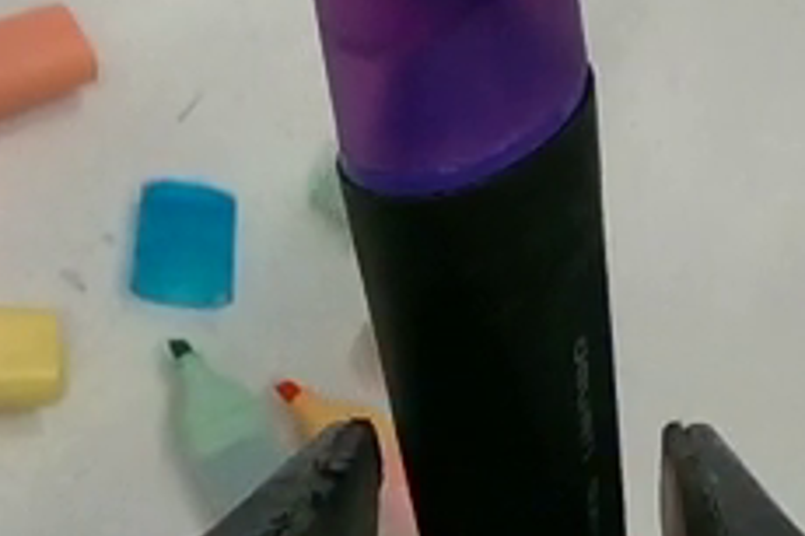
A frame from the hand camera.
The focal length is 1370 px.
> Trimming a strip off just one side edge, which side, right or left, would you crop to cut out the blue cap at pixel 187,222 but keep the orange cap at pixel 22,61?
Right.
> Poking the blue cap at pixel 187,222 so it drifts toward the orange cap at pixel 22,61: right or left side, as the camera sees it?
Right.
